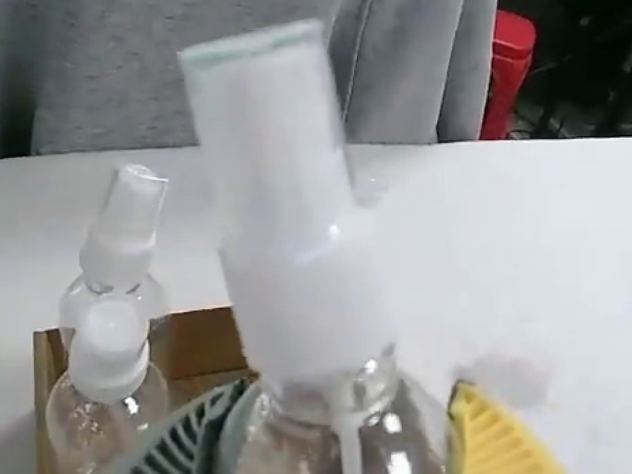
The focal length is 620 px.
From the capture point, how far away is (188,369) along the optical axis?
0.935 ft

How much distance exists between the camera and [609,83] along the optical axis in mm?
1435

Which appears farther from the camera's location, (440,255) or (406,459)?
(440,255)

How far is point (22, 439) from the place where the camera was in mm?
262

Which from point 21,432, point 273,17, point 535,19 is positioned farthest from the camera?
point 535,19

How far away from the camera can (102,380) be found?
178 millimetres

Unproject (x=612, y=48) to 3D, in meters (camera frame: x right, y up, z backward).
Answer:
(0.650, 0.413, -1.393)

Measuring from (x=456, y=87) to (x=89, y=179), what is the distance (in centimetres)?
27.5

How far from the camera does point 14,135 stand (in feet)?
1.223

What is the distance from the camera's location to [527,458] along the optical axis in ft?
0.312

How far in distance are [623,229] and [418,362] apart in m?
0.218

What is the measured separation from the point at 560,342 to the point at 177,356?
219 mm

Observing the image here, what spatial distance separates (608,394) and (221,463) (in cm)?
30.5

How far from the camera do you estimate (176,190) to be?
38.1 centimetres

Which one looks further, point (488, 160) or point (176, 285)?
point (488, 160)

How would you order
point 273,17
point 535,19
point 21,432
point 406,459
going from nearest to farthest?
point 406,459
point 21,432
point 273,17
point 535,19

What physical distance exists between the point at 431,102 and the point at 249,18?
0.496ft

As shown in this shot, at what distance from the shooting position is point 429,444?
96mm

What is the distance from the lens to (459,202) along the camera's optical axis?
0.424m

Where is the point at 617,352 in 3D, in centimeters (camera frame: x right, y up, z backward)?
(17.7, -6.8, -36.4)

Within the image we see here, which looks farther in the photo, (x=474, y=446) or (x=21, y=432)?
(x=21, y=432)

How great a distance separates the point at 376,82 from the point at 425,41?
0.042m

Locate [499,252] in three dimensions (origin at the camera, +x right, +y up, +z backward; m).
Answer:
(0.117, -0.010, -0.398)
